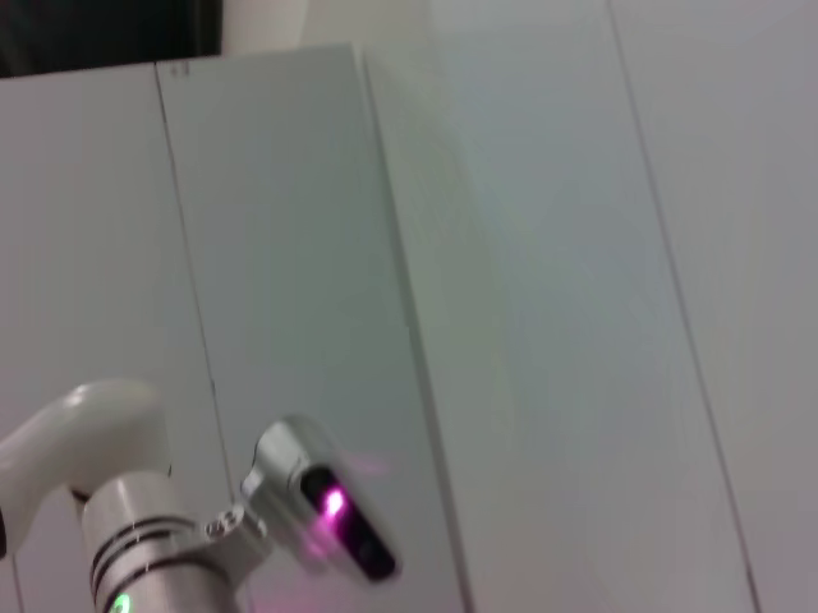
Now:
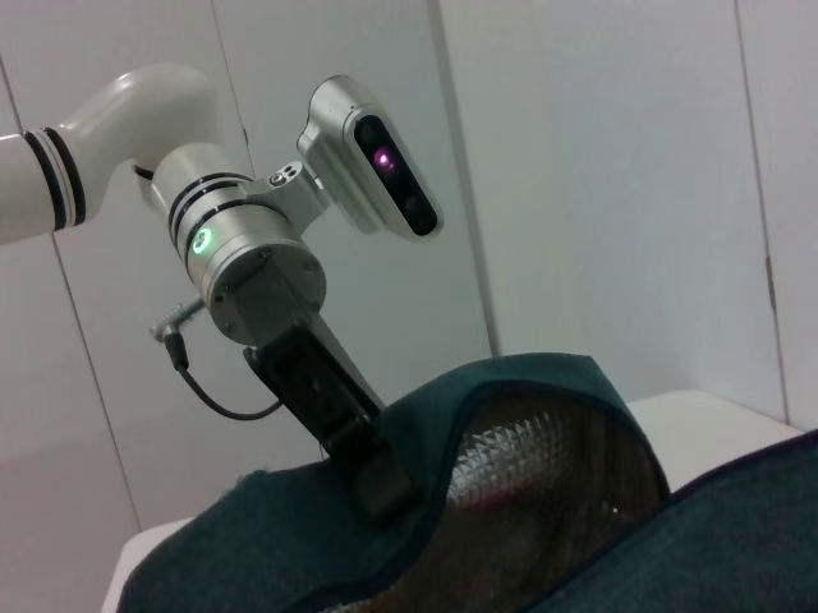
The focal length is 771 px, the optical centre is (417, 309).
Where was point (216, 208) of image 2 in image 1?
[146, 567]
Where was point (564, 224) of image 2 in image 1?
[537, 505]
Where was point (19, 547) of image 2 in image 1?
out of view
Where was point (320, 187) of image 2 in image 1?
[263, 531]
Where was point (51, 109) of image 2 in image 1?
[19, 375]
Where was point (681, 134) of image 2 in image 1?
[647, 436]
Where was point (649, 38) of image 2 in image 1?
[607, 341]
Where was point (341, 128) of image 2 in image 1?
[288, 478]
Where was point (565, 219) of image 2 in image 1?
[538, 500]
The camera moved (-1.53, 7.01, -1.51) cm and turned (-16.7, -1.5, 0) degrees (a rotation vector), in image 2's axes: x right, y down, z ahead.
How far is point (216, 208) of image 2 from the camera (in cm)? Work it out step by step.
Same point in image 1: (146, 567)
Lens distortion: small
With the camera's turn undone = (146, 567) rotated by (16.7, 1.5, 0) degrees = (182, 332)
Parallax in y = 332 - 208 = 124 px
Pixels from centre = 332 - 309 = 23 px
Depth = (focal length · move down - pixels from centre · move ahead) / parallax = (771 · 7.01 - 23 · (-1.51)) / 124 = (5404.71 - (-34.73)) / 124 = 5439.44 / 124 = 43.9 cm
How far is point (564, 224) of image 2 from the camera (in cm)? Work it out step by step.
Same point in image 1: (537, 505)
Lens distortion: small
With the camera's turn undone = (537, 505) rotated by (16.7, 1.5, 0) degrees = (554, 277)
Parallax in y = 277 - 224 = 53 px
Pixels from centre = 277 - 309 = -32 px
Depth = (focal length · move down - pixels from centre · move ahead) / parallax = (771 · 7.01 - (-32) · (-1.51)) / 53 = (5404.71 - 48.32) / 53 = 5356.39 / 53 = 101.1 cm
